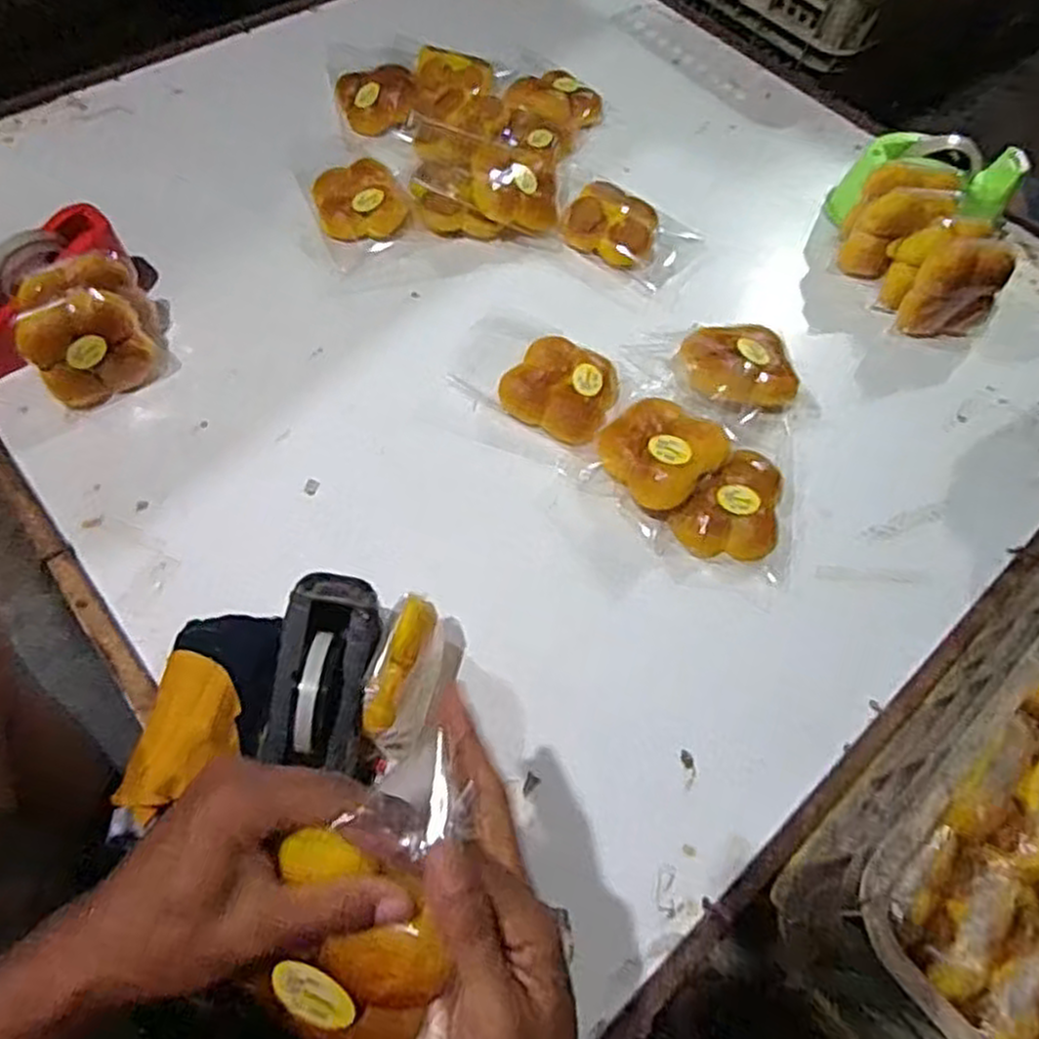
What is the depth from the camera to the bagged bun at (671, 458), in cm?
74.7
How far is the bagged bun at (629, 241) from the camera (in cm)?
93.8
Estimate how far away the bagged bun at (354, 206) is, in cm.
92.6
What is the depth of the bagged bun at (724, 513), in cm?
73.7
